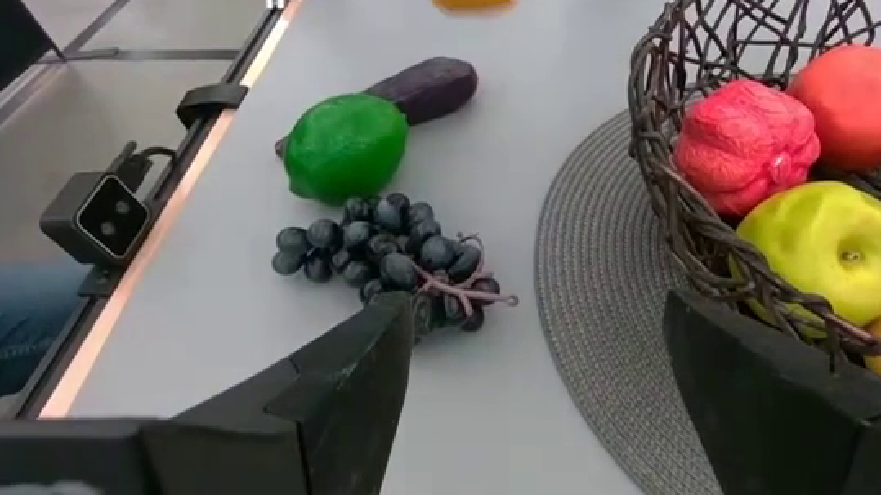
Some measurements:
Should someone who says the yellow-green fruit located at (826,250) appears left of the gripper in the wrist camera view be corrected?
a: no b: yes
b: yes
If the wrist camera rolled 180 degrees about its lens axis, on which side of the purple eggplant located at (427,84) would the orange-red fruit located at (858,103) appear, right or left?
a: right b: left
b: left
Comparing closeness to the camera, which of these claims is a mistake: the purple eggplant located at (427,84) is nearer or the yellow-green fruit located at (826,250) is nearer?
a: the yellow-green fruit is nearer b: the purple eggplant is nearer
b: the purple eggplant is nearer
If the column index for the red fruit located at (752,144) were accidentally copied from the purple eggplant located at (427,84), would it be too large or too small, with columns numbered left to right?
a: too small b: too large
a: too small
If I add a logo on one half, which half keeps it off the red fruit located at (752,144), right or left?
a: left b: right
a: left
